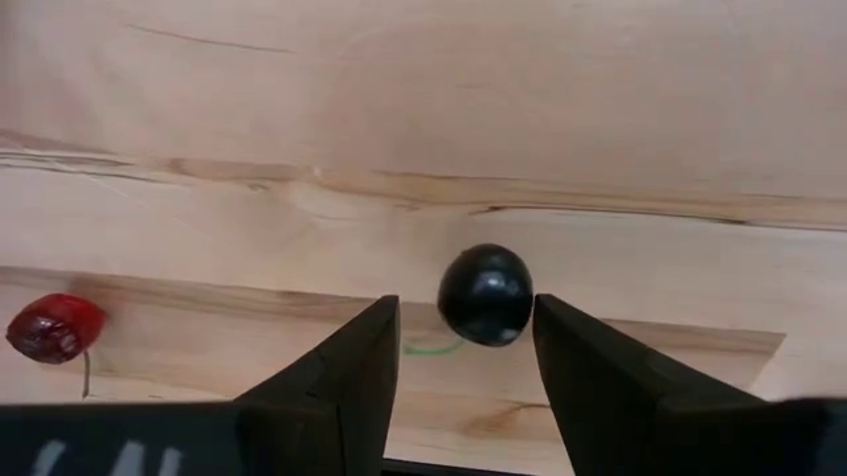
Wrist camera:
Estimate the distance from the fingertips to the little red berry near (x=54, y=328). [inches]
About 5.3 inches from the little red berry near (x=54, y=328).
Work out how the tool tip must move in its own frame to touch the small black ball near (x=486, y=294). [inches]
Approximately 0.1 inches right, 0.2 inches up and 0.0 inches forward.
